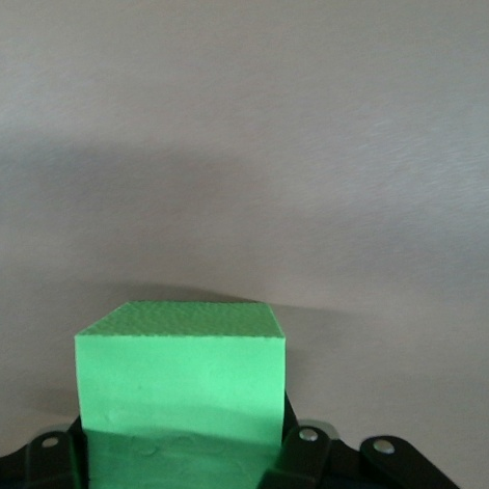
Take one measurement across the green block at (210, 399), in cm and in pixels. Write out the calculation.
True span ≈ 5.6 cm
Edge pixels: (80, 399), (282, 399)
Span in pixels = 282 - 80 = 202 px
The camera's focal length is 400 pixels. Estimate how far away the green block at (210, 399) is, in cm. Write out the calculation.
Distance = focal length * true span / span in pixels = 400 * 5.6 / 202 = 11.1 cm
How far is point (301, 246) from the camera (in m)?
0.163
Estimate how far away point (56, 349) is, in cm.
17.7
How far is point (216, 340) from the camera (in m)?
0.108
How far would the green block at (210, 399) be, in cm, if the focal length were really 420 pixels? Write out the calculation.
Distance = focal length * true span / span in pixels = 420 * 5.6 / 202 = 11.6 cm
